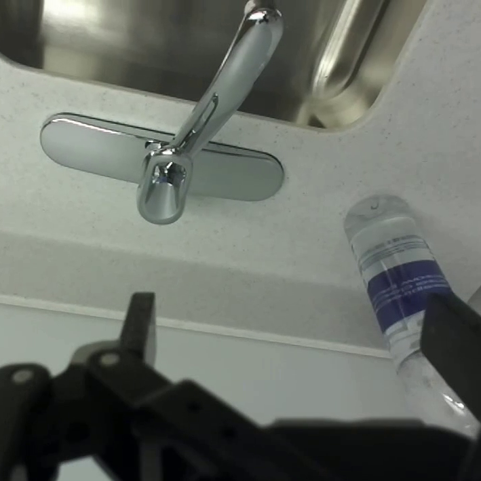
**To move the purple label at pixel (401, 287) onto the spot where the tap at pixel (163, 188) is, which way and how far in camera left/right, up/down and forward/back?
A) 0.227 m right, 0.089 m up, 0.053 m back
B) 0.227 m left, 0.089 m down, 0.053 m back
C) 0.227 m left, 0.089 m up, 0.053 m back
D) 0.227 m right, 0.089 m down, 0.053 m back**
C)

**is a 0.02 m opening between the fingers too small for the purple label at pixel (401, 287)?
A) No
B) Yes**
B)

